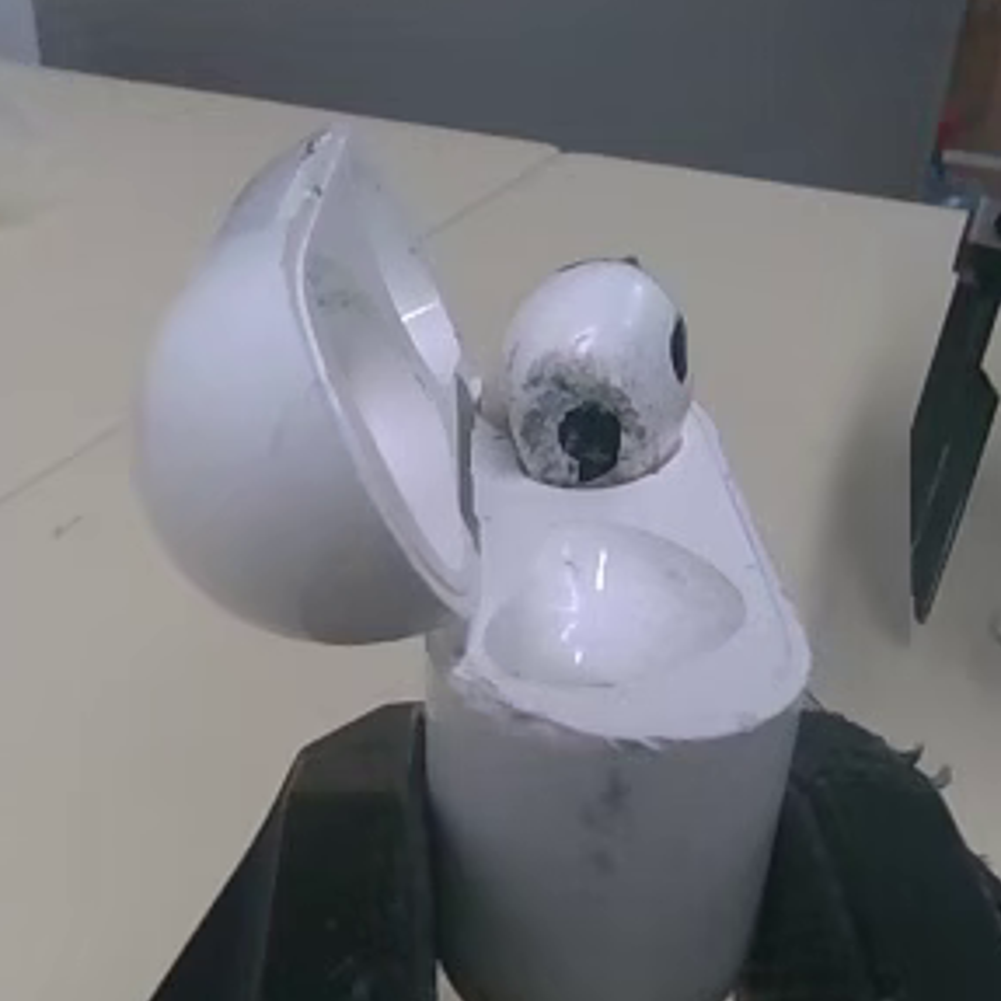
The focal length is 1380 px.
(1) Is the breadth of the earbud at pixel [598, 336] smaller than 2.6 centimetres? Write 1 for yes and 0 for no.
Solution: 1
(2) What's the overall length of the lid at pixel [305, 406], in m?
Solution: 0.029 metres
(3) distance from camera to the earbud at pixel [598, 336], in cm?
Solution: 8.0 centimetres
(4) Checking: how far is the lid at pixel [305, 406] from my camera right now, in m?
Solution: 0.069 metres
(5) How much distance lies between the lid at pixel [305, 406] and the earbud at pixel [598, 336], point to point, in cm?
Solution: 2.0 centimetres
